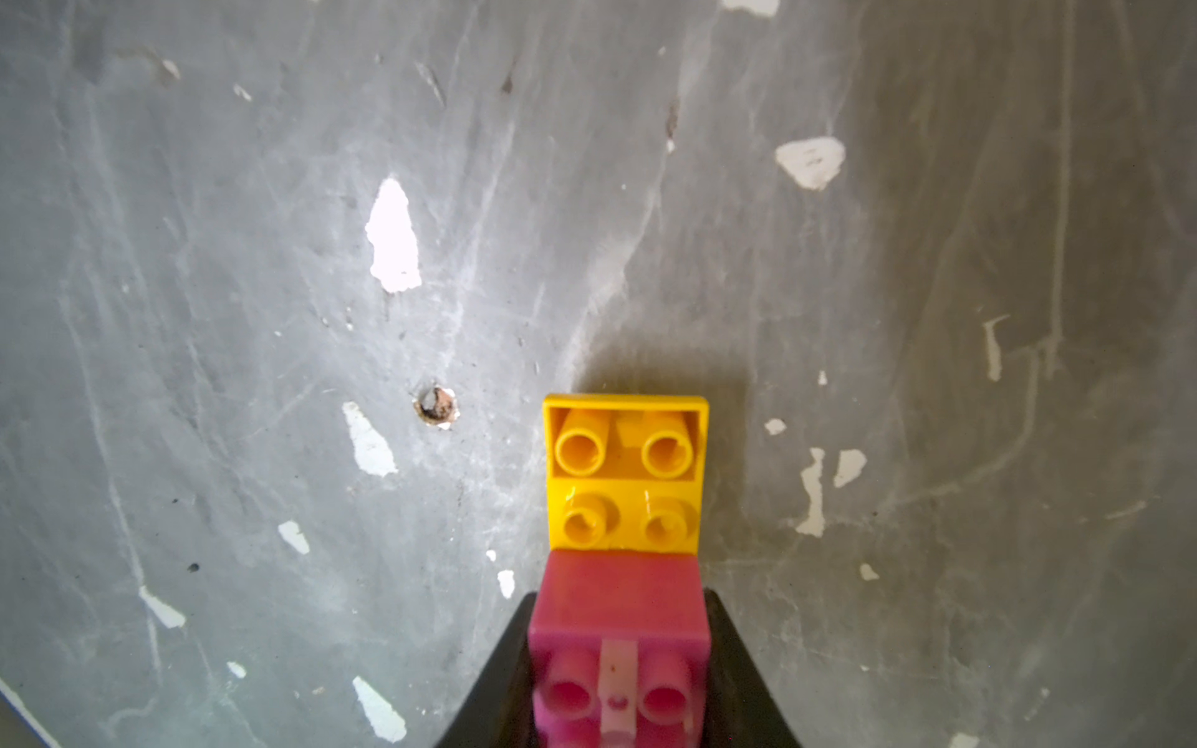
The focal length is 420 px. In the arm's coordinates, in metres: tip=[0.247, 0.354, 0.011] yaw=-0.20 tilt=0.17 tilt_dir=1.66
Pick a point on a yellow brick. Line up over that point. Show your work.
Yellow brick: pixel (625, 479)
Going straight down, the gripper lands at: (615, 616)
Gap right in the picture ≈ 0.001 m
Gap up in the picture ≈ 0.033 m
Picture right, in the arm's axes = (cos(yaw), sin(yaw)) = (cos(-0.20), sin(-0.20)) = (0.980, -0.199)
Picture up, in the arm's axes = (-sin(yaw), cos(yaw)) = (0.199, 0.980)
Move = gap right · picture right + gap up · picture up = 0.001 · (0.980, -0.199) + 0.033 · (0.199, 0.980) = (0.008, 0.032) m
Target = tip + move = (0.247, 0.354) + (0.008, 0.032) = (0.255, 0.386) m
Distance to move = √(0.008² + 0.032²) = 0.033 m
Lined up before the move (within 0.02 m)? 0.033 ≥ 0.02, so no
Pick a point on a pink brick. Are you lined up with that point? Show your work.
Pink brick: pixel (618, 647)
Going straight down, the gripper lands at: (615, 616)
Gap right in the picture ≈ 0.001 m
Gap up in the picture ≈ 0.014 m, ignoring height (the point only appears below the landing spot because of the viewpoint)
Picture right, in the arm's axes = (cos(yaw), sin(yaw)) = (cos(-0.20), sin(-0.20)) = (0.980, -0.199)
Picture up, in the arm's axes = (-sin(yaw), cos(yaw)) = (0.199, 0.980)
Move = gap right · picture right + gap up · picture up = 0.001 · (0.980, -0.199) + 0.014 · (0.199, 0.980) = (0.004, 0.014) m
Target = tip + move = (0.247, 0.354) + (0.004, 0.014) = (0.251, 0.368) m
Distance to move = √(0.004² + 0.014²) = 0.015 m
Lined up (within 0.02 m)? 0.015 < 0.02, so yes
